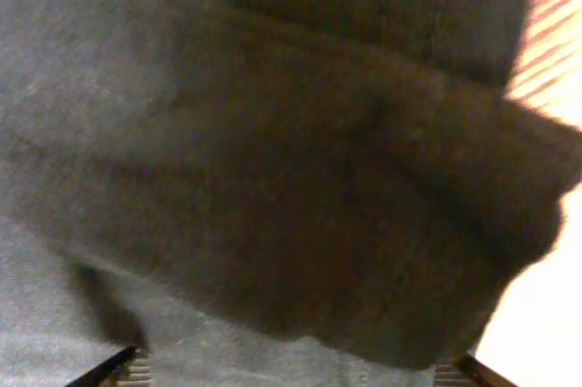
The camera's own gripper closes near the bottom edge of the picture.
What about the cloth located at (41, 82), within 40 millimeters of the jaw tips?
no

